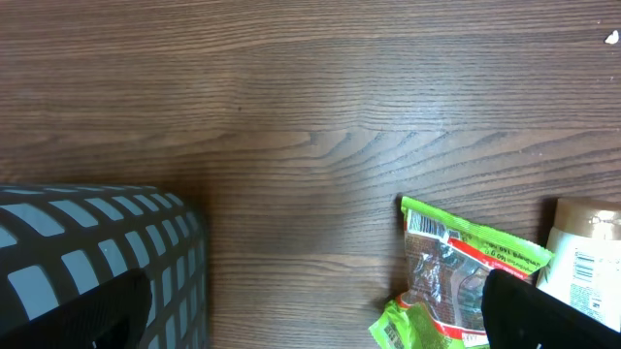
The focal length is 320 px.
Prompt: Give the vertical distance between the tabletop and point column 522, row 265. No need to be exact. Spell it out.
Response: three centimetres

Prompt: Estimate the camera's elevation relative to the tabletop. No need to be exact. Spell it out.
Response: thirty-one centimetres

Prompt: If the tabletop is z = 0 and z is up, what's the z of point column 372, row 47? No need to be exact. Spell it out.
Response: zero centimetres

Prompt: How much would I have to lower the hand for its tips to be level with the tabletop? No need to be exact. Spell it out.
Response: twenty-two centimetres

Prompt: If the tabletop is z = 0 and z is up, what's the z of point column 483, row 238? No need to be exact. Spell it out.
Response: two centimetres

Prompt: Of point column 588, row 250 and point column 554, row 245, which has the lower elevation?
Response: point column 554, row 245

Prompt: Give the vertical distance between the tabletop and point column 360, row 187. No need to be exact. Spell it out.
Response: zero centimetres

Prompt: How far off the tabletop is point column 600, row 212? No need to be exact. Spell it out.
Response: four centimetres

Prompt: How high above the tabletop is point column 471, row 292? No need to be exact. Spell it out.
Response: three centimetres

